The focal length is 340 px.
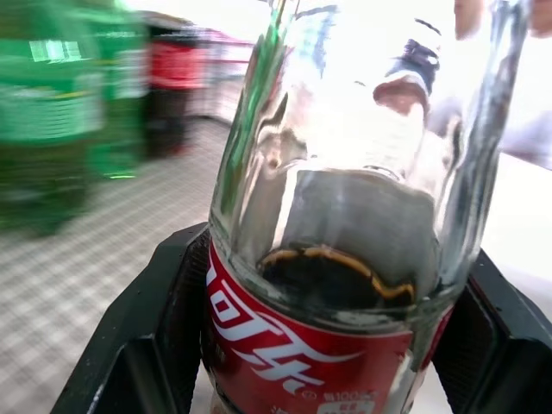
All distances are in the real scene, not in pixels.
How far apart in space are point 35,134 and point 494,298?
19.2cm

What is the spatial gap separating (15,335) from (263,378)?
0.489 ft

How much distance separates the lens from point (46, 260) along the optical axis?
191 mm

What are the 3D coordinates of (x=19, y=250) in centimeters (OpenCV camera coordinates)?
(-14.6, 2.5, 19.2)

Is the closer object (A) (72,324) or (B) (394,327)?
(B) (394,327)

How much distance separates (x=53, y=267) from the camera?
0.617ft

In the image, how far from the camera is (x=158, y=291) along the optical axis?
0.211 ft

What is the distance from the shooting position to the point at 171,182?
0.946 feet

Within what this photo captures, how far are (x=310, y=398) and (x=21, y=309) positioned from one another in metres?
0.166

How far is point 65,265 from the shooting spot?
0.192 meters

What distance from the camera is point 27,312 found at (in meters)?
0.162

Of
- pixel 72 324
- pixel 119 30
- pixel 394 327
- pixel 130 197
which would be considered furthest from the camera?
pixel 130 197

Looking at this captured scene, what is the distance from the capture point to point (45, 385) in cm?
13.7

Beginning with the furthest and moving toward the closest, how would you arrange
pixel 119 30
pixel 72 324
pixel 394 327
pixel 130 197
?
pixel 130 197
pixel 119 30
pixel 72 324
pixel 394 327

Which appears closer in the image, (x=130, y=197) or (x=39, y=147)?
(x=39, y=147)

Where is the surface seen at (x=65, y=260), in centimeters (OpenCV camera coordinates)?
(-12.1, 3.1, 19.5)

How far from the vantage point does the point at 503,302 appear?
0.063m

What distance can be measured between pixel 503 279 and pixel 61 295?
192 mm

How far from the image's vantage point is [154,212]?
0.251 metres

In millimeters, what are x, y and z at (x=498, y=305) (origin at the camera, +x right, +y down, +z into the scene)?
(41, 18, 62)

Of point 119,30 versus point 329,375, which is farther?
point 119,30

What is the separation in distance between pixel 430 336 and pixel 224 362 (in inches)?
1.49
